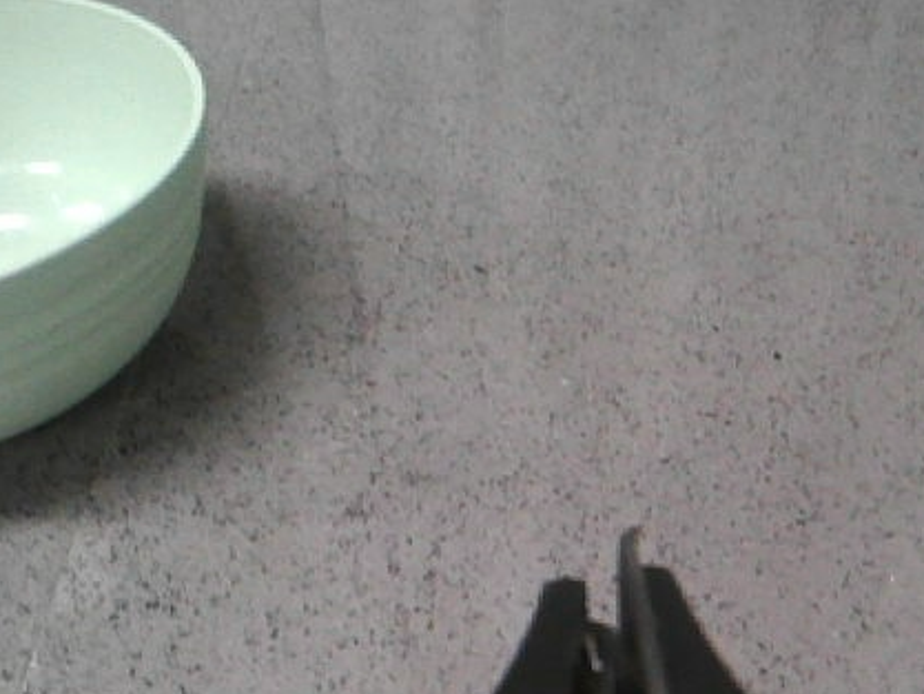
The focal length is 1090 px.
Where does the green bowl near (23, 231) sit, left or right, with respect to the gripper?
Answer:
Left, that's it.
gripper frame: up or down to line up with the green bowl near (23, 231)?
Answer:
Shift down.
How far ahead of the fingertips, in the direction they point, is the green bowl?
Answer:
Something like 310 mm.
